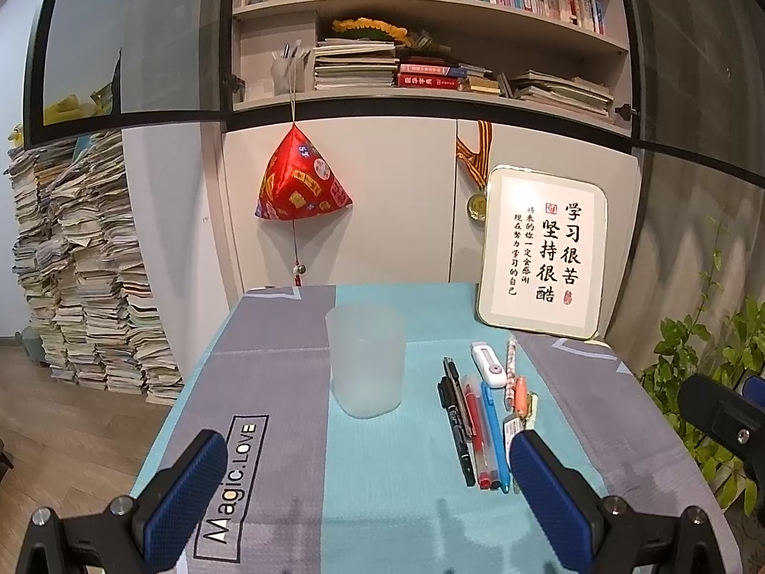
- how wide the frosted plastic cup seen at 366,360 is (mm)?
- Roughly 70 millimetres
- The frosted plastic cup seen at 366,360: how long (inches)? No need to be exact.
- Roughly 4 inches
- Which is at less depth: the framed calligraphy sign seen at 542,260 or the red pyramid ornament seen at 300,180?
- The framed calligraphy sign
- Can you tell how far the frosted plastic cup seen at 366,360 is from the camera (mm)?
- Roughly 294 millimetres
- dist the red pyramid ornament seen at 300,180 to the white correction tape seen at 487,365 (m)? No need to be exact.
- Roughly 0.45 metres
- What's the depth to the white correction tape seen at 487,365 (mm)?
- Roughly 377 millimetres
